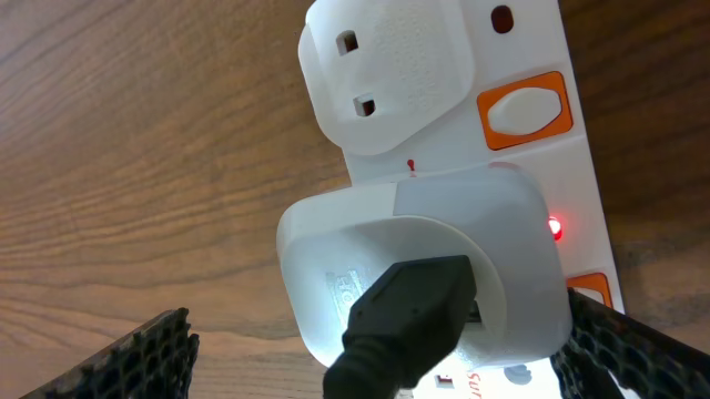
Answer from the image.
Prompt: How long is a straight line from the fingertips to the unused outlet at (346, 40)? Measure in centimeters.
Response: 8.0

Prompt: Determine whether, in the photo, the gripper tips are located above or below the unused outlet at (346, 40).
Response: below

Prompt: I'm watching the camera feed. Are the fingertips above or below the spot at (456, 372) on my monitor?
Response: above

